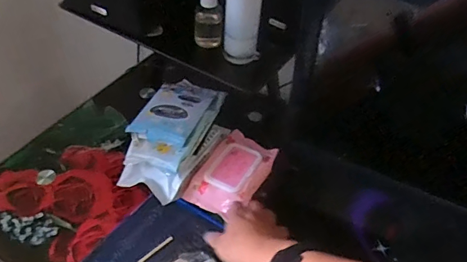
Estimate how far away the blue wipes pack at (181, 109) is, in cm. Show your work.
Edges: (125, 131), (225, 94)
Real size: about 17.0 cm
Apparent size = sqrt((225 - 125)^2 + (131 - 94)^2) = 107 px
Focal length: about 430 px
Distance = focal length * real size / apparent size = 430 * 17.0 / 107 = 68.3 cm
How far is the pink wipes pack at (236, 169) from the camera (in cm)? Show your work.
Edges: (255, 142), (205, 210)
Real size: about 13.5 cm
Apparent size = sqrt((255 - 205)^2 + (210 - 142)^2) = 84 px
Distance = focal length * real size / apparent size = 430 * 13.5 / 84 = 69.1 cm
